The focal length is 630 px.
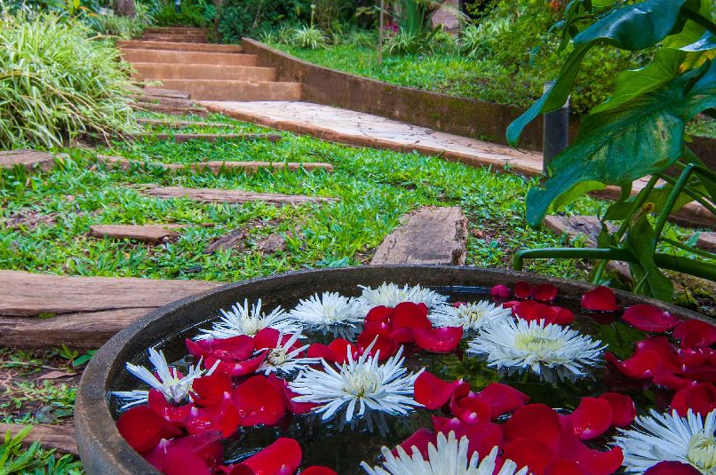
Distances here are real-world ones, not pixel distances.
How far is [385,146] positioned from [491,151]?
31.3 inches

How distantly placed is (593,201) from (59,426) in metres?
2.59

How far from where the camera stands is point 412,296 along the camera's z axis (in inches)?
41.0

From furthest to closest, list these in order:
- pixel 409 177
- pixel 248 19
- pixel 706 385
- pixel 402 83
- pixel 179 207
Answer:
pixel 248 19
pixel 402 83
pixel 409 177
pixel 179 207
pixel 706 385

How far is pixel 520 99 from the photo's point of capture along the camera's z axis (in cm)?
517

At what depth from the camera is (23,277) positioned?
2.08 metres

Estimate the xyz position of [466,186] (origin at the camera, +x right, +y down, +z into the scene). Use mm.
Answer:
(564, -268, 3234)

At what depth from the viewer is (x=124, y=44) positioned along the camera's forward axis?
849cm

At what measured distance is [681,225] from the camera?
3.35 m

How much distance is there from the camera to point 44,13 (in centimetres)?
581

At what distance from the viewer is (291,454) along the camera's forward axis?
2.04ft

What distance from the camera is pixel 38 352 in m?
1.88

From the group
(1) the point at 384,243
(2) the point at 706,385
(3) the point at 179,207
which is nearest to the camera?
(2) the point at 706,385

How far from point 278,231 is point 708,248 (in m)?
1.70

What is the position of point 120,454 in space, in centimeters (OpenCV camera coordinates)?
(-21, 19, 57)

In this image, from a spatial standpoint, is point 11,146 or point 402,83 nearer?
point 11,146

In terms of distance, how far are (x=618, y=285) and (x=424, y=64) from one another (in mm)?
5739

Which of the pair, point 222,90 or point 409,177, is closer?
point 409,177

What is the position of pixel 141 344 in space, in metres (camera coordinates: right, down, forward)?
(-0.30, 0.15, 0.87)

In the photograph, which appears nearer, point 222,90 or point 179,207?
point 179,207

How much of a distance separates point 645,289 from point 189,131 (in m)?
3.61

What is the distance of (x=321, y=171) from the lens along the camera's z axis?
139 inches

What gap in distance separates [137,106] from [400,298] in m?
4.76
